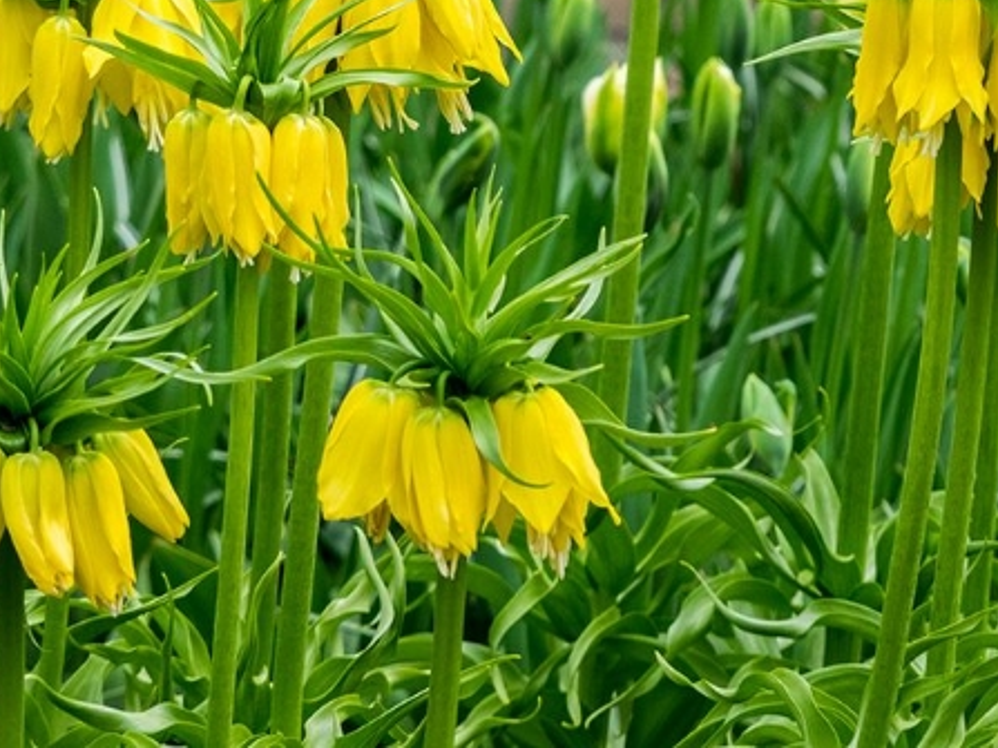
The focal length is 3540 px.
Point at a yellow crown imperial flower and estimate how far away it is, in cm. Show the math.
Position in the image: (545, 474)
Edges: (530, 391), (561, 574)
Size in pixels = sqrt((561 - 530)^2 + (574 - 391)^2) = 186 px
Real size: about 7.0 cm
Depth = focal length * real size / size in pixels = 3540 * 7.0 / 186 = 133.2 cm
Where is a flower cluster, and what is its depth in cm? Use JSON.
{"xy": [23, 505], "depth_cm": 132.4}
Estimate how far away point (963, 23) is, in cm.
136.4
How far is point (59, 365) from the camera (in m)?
1.34
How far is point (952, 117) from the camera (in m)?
1.40
